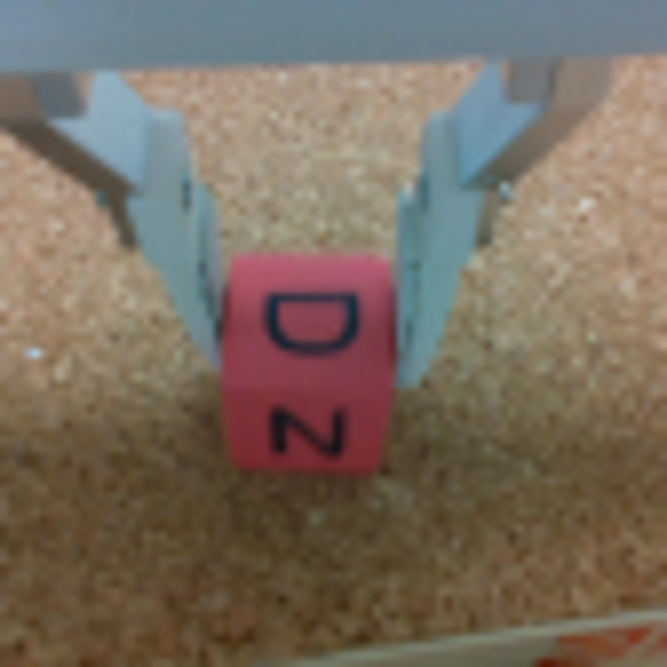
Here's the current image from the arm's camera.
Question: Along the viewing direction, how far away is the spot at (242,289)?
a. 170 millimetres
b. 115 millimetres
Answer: a.

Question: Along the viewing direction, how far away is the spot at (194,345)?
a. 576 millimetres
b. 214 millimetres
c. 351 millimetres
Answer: b.

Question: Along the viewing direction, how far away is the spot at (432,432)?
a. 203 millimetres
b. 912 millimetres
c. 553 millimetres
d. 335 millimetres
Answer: a.

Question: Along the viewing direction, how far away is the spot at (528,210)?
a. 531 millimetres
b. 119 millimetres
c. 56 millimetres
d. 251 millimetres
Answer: d.

